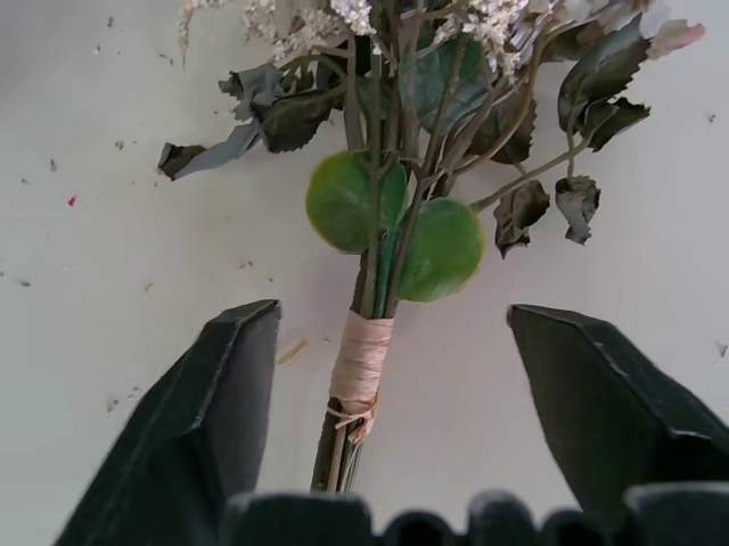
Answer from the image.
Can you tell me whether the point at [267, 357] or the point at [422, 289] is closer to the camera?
the point at [267, 357]
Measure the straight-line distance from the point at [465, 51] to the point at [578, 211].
about 6.0 centimetres
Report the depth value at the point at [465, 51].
about 12.0 centimetres
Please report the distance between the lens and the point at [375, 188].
about 12.0 centimetres
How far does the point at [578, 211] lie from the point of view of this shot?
about 14.0 centimetres
